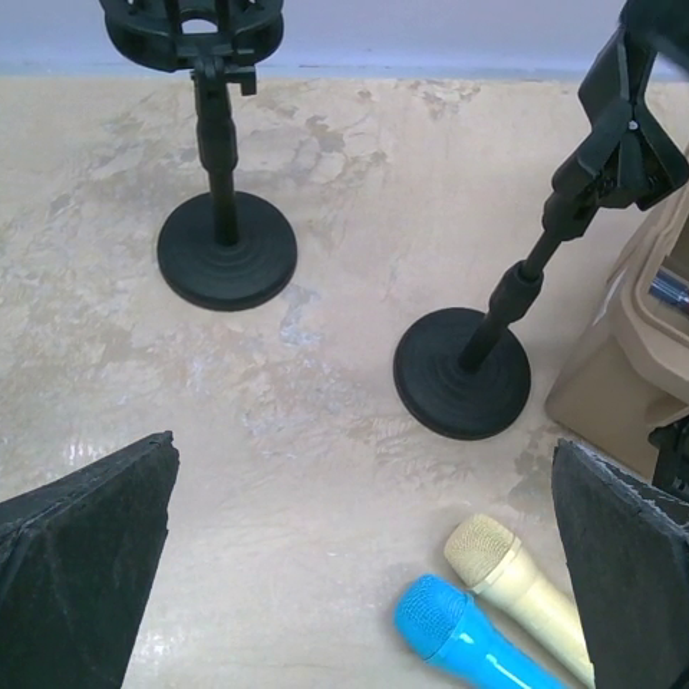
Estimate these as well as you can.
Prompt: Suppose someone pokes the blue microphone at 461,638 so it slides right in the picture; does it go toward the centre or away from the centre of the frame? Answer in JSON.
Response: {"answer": "away from the centre"}

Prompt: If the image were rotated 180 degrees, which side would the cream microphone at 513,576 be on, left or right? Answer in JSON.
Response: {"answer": "left"}

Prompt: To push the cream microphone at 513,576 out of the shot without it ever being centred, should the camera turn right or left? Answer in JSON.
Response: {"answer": "left"}

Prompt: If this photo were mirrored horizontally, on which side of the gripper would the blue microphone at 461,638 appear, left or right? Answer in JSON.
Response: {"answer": "left"}

